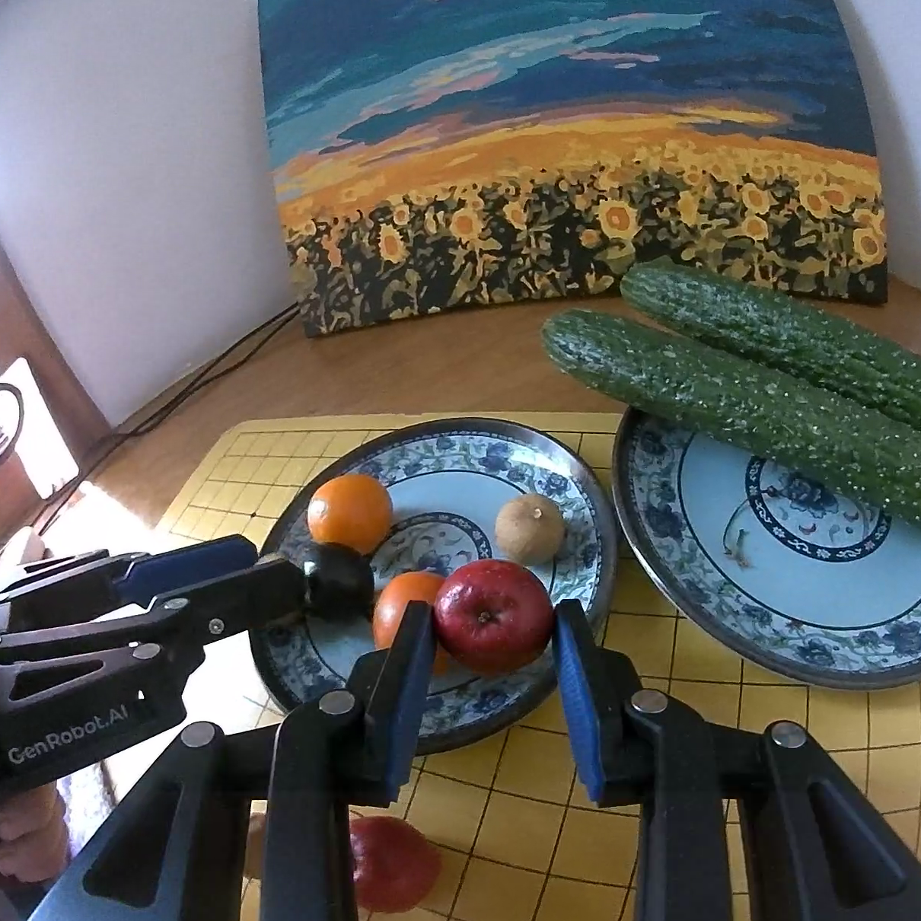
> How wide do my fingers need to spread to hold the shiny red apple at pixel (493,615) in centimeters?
2.9 cm
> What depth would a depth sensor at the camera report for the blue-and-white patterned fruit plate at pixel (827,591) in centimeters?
12.9 cm
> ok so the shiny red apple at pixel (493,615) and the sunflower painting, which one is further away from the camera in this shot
the sunflower painting
